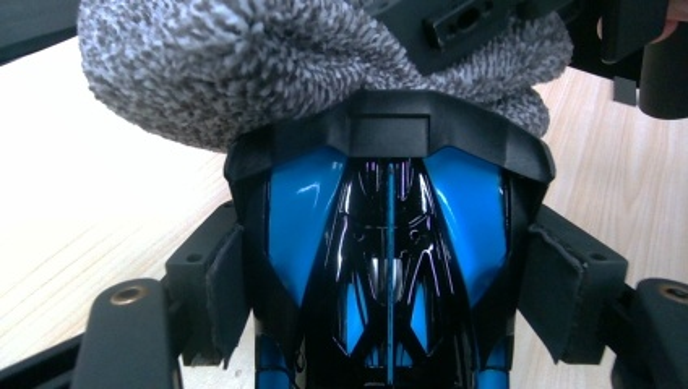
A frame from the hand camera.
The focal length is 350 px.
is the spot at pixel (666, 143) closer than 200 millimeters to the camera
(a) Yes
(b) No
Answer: b
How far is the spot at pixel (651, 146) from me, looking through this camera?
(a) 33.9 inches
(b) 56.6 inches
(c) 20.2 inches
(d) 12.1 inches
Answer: d
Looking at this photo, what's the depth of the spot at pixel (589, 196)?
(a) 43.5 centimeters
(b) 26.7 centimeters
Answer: b
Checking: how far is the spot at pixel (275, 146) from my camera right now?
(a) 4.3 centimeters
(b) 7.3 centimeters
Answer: b
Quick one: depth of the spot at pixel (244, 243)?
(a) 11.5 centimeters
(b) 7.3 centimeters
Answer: b
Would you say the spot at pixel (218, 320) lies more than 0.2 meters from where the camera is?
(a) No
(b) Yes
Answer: a
